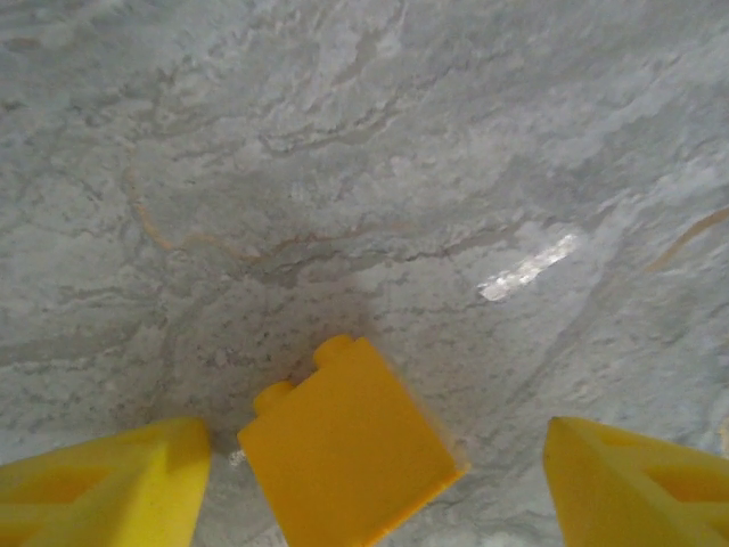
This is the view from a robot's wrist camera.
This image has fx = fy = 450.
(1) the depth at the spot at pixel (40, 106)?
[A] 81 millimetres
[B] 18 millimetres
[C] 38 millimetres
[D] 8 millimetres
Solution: [A] 81 millimetres
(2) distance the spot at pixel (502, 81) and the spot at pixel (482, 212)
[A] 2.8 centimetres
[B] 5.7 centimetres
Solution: [A] 2.8 centimetres
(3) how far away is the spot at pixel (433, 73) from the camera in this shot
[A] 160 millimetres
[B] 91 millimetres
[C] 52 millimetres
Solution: [B] 91 millimetres
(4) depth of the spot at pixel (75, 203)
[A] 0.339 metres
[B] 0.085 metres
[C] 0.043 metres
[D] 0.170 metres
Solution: [B] 0.085 metres
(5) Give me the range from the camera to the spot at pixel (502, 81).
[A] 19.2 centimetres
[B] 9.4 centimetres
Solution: [B] 9.4 centimetres
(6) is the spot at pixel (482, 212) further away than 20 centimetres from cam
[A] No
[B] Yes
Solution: [A] No
